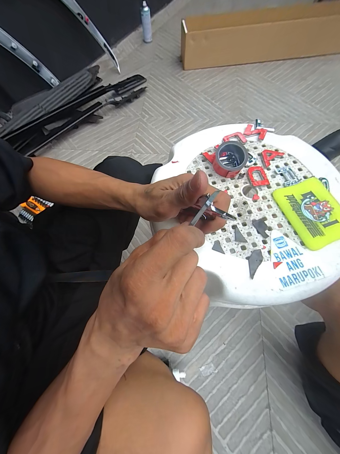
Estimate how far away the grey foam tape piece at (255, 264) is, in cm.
21.0
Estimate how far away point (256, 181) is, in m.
0.252
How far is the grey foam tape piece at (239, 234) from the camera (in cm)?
22.5
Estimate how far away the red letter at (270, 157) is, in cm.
27.0
